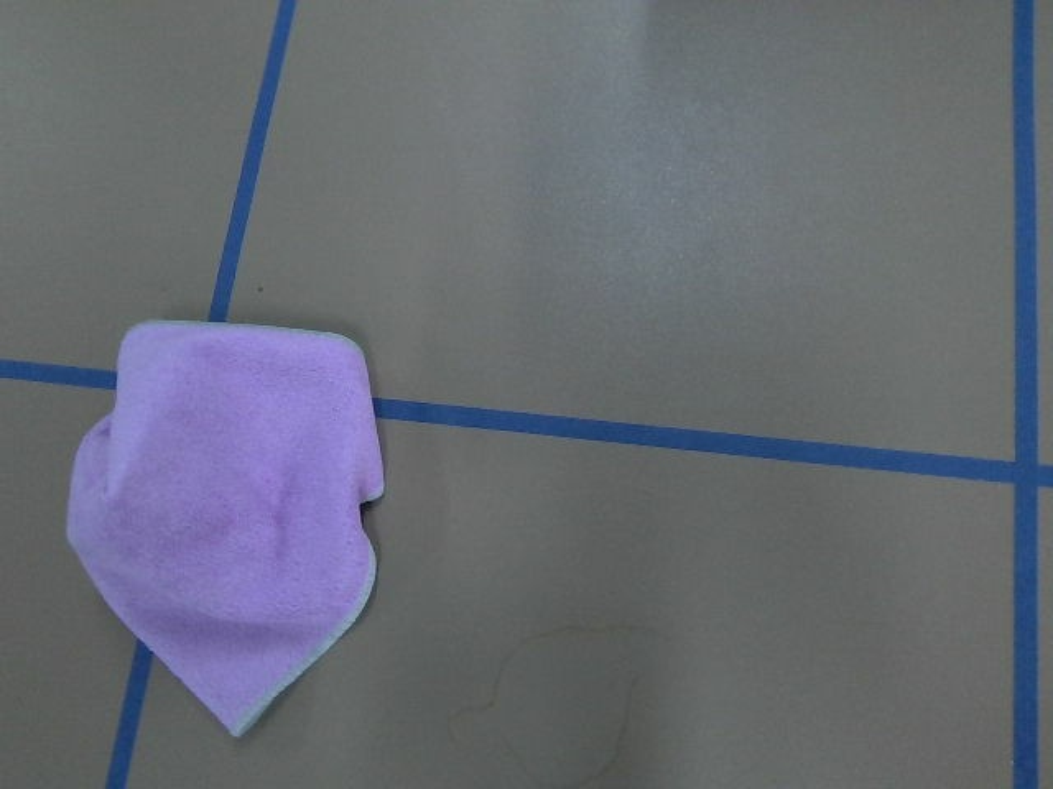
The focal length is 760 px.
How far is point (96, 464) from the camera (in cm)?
33.7
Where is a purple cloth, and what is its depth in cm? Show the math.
Location: (224, 477)
Endpoints: (206, 704), (242, 326)
Apparent span = sqrt((242 - 206)^2 + (704 - 326)^2) = 380 px
True span ≈ 17.5 cm
Depth = focal length * true span / apparent span = 760 * 17.5 / 380 = 35.0 cm
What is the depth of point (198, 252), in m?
0.410
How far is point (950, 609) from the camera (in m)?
0.335
